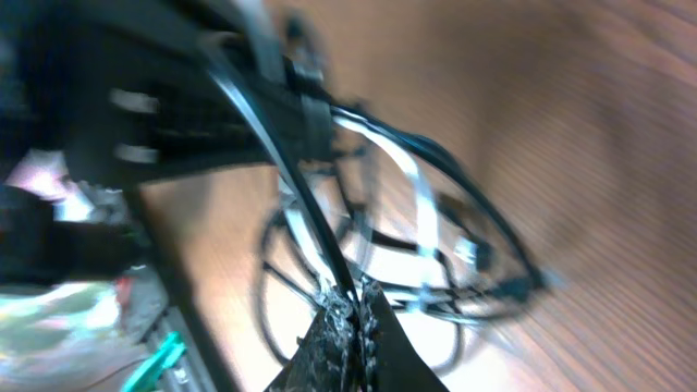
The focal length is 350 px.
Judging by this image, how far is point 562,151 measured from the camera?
0.220 meters

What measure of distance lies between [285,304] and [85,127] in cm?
23.1

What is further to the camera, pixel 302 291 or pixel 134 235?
pixel 134 235

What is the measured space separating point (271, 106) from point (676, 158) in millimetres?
221

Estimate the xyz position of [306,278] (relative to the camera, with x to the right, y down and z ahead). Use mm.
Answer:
(-32, 69, 294)

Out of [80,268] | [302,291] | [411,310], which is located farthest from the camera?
[80,268]

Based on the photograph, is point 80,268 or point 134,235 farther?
point 134,235

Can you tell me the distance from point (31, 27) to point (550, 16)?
27.7 centimetres

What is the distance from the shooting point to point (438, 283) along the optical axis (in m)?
0.242

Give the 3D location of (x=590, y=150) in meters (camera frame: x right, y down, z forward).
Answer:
(0.149, -0.027, 0.213)

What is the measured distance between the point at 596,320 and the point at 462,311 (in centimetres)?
7.3

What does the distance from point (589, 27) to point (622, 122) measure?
0.068 meters

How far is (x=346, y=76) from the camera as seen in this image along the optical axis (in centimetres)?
31.3

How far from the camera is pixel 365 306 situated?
0.082m

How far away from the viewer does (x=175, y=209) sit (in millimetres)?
395

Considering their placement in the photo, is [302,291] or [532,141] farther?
[302,291]

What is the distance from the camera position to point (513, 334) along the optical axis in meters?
0.215

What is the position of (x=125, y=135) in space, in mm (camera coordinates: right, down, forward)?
(-66, -18, 106)

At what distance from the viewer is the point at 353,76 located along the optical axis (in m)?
0.310

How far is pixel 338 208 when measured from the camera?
29.0 cm

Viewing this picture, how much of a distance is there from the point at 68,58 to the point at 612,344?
26.5 centimetres

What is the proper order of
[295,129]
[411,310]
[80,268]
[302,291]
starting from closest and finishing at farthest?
[295,129], [411,310], [302,291], [80,268]

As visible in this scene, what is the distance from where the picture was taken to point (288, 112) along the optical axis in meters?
0.117
